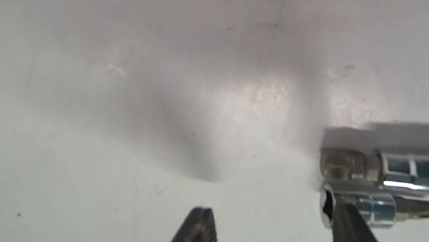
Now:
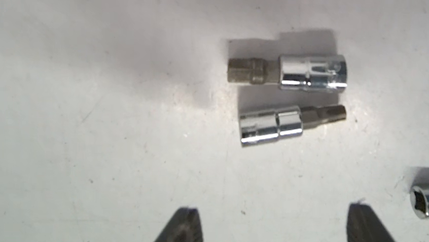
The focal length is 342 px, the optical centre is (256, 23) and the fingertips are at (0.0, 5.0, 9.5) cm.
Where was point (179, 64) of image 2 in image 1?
[268, 148]
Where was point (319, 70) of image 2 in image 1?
[426, 175]
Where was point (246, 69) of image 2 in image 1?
[346, 167]
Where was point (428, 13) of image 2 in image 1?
out of view
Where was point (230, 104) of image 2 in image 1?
[314, 187]
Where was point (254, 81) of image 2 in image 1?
[353, 178]
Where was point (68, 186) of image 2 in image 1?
out of view
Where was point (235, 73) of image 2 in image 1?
[333, 170]
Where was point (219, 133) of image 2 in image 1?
[297, 213]
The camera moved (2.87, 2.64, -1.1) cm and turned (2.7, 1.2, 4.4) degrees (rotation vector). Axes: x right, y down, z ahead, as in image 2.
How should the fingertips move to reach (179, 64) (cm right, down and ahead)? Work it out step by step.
Same point in image 1: (268, 148)
Lens distortion: small
Without the rotation = (268, 148) rotated by (-2.7, -1.2, -4.4) degrees = (271, 165)
Disparity in y = 165 - 64 = 101 px
Pixels from centre = 165 - 23 = 142 px
Depth = (focal length × move down - pixels from centre × move ahead) / disparity = (342 × 2.64 - 142 × (-1.1)) / 101 = (902.88 - (-156.2)) / 101 = 1059.08 / 101 = 10.5 cm
Right of the camera = (x - centre x) × depth / focal length = (179 - 256) × 10.5 / 342 = -2.4 cm
Down from the camera = (y - centre y) × depth / focal length = (64 - 23) × 10.5 / 342 = 1.3 cm
Offset = (right, down, depth) - fingertips = (-2.4, 1.3, 10.5) - (0.0, 5.0, 9.5) = (-2.4, -3.7, 1.0) cm
Would closing now pinch that exact spot? no
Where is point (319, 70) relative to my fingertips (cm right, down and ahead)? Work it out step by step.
Same point in image 1: (426, 175)
Lens distortion: small
Without the rotation = (426, 175) rotated by (-2.7, -1.2, -4.4) degrees = (433, 179)
Disparity in x = 433 - 319 = 114 px
Pixels from centre = 433 - 256 = 177 px
Depth = (focal length × move right - pixels from centre × move ahead) / disparity = (342 × 2.87 - 177 × (-1.1)) / 114 = (981.54 - (-194.7)) / 114 = 1176.24 / 114 = 10.3 cm
Right of the camera = (x - centre x) × depth / focal length = (319 - 256) × 10.3 / 342 = 1.9 cm
Down from the camera = (y - centre y) × depth / focal length = (70 - 23) × 10.3 / 342 = 1.4 cm
Offset = (right, down, depth) - fingertips = (1.9, 1.4, 10.3) - (0.0, 5.0, 9.5) = (1.9, -3.6, 0.8) cm
Would closing now pinch that exact spot? no
